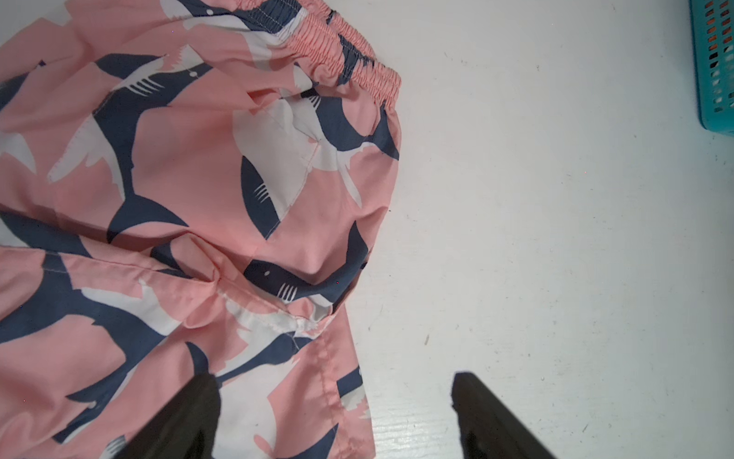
Nearer to camera: the pink shorts at pixel [186, 177], or the spot at [661, 167]?
The pink shorts at pixel [186, 177].

Which is further into the scene, the spot at [115, 284] or the spot at [665, 251]?
The spot at [665, 251].

Estimate the distance that separates the pink shorts at pixel [186, 177] and the spot at [474, 134]. Write numbers in words.
Ten inches.

From the camera's point of view, is the spot at [323, 333] more than 4 inches away? Yes or no?
Yes.

How far away does the spot at [128, 216] sit from the point where this was shot? Write numbers in words.
Six inches.

Give me the depth of the spot at [474, 134]. Write numbers in words.
Eleven inches.

